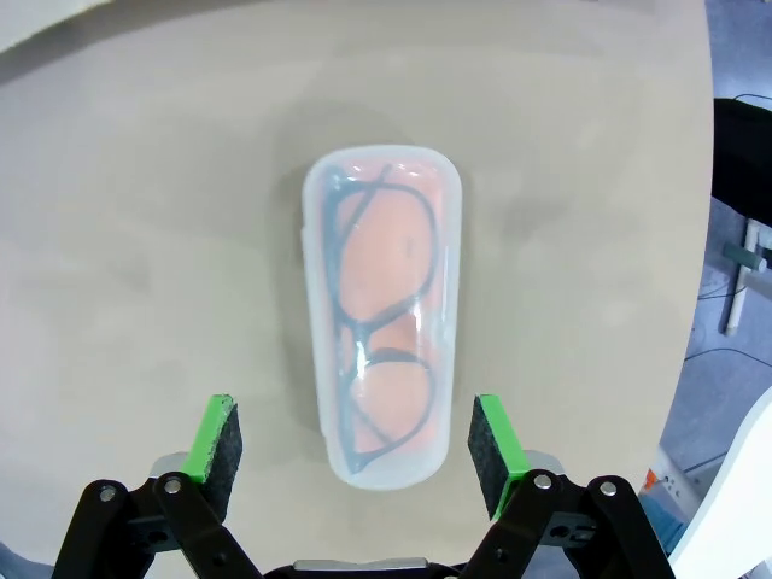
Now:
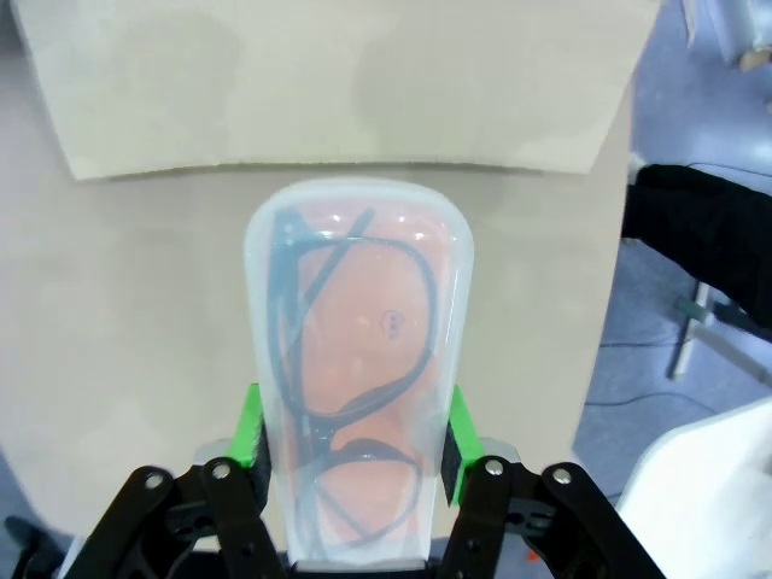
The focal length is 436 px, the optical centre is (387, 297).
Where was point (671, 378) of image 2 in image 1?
[724, 332]
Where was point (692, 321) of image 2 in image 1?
[743, 269]
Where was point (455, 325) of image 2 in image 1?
moved
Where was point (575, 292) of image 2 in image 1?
[670, 178]
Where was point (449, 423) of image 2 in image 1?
moved
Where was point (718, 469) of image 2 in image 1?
out of view
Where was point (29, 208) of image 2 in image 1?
out of view
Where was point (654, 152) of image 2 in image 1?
hidden
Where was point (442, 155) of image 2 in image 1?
out of view
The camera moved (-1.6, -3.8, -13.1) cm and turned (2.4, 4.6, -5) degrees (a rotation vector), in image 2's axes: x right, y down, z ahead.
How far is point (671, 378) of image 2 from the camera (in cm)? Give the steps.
In image 1: (724, 332)
Lens distortion: too large to triangulate
Depth by eye ≈ 164.5 cm
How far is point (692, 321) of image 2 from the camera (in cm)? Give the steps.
In image 1: (743, 269)
Lens distortion: too large to triangulate
Depth by eye ≈ 150.1 cm
